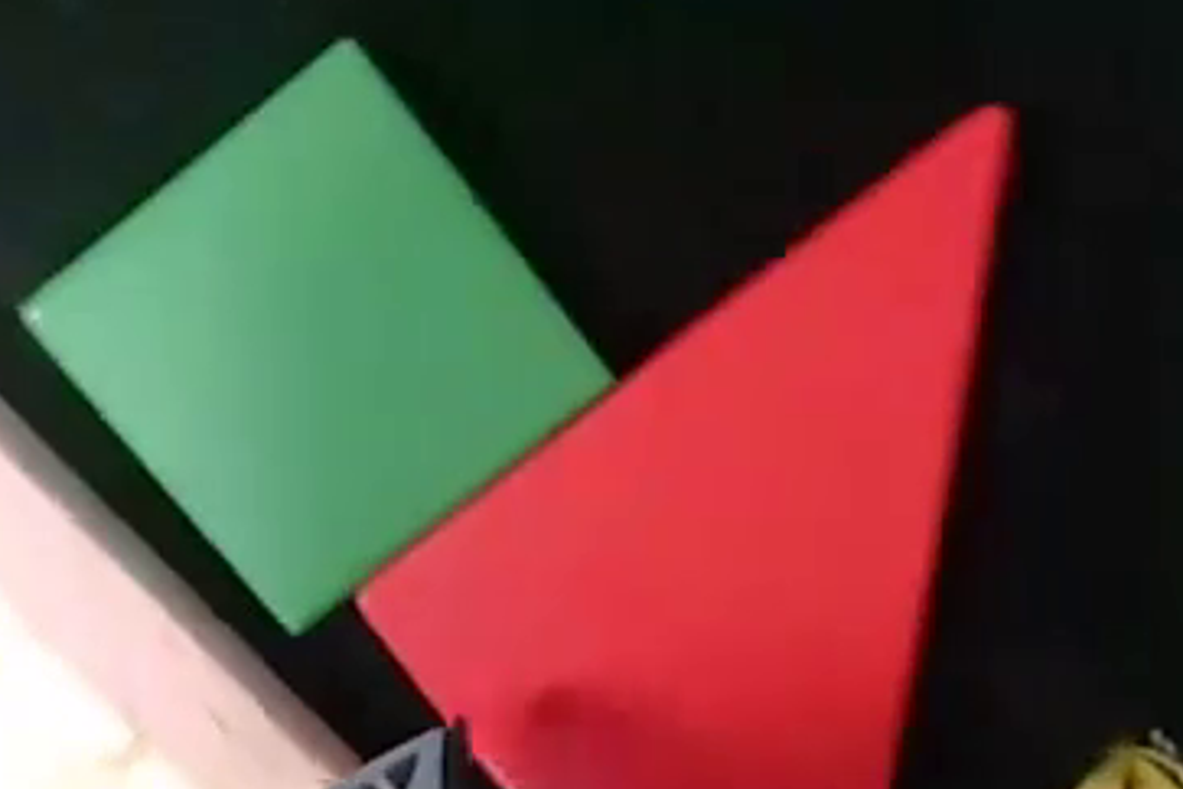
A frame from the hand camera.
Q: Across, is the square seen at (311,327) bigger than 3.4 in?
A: no
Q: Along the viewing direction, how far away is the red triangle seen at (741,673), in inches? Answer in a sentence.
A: Measured from the camera, the red triangle seen at (741,673) is 5.0 in away.
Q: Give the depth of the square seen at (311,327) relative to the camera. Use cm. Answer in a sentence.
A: Seen from the camera, the square seen at (311,327) lies at a depth of 12.1 cm.
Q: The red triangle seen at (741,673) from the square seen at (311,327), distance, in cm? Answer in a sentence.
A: The segment joining the red triangle seen at (741,673) and the square seen at (311,327) has a length of 4.7 cm.
